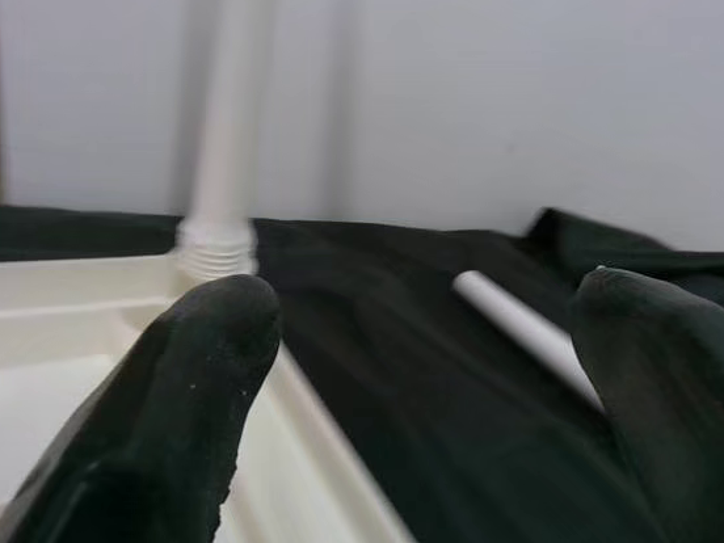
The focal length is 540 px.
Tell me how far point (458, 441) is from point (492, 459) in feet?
0.071

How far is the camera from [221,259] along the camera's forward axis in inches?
11.47

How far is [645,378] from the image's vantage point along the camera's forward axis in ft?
0.244

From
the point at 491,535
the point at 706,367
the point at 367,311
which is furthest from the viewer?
the point at 367,311

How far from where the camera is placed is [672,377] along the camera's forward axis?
6.9 cm

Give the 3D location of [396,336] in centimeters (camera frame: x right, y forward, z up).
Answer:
(2.6, 39.4, -4.8)

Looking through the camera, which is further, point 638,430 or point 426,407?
point 426,407

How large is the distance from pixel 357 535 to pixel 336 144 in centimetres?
39.7

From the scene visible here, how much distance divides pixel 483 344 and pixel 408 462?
0.549ft

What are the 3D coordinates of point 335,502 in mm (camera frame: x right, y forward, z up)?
(-12, 238, -103)

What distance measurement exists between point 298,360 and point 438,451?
0.101 metres

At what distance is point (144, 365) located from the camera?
0.065 meters

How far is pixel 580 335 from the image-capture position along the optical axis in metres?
0.094

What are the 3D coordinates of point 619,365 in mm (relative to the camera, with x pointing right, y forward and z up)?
(40, 81, -15)

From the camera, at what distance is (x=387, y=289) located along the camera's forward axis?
18.21 inches

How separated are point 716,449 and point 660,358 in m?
0.014

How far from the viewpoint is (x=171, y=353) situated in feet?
0.223

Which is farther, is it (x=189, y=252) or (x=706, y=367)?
(x=189, y=252)

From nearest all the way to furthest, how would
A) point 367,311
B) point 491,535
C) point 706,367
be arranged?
point 706,367 → point 491,535 → point 367,311

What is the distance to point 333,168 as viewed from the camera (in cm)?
55.1

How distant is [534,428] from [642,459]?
286mm

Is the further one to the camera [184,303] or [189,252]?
[189,252]

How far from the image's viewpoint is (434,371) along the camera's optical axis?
0.369 metres
